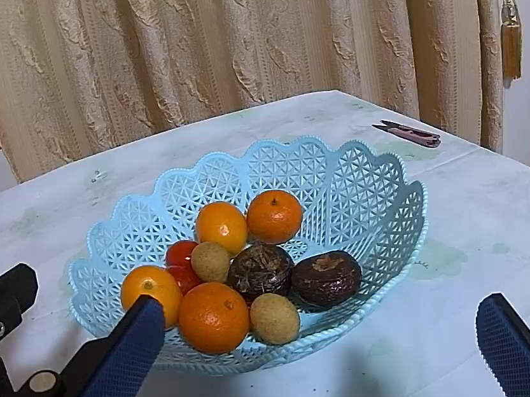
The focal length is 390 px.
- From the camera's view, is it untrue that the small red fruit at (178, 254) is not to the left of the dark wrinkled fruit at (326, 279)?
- Yes
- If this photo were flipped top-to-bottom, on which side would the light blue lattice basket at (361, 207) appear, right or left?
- Right
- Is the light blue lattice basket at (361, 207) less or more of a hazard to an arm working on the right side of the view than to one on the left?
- More
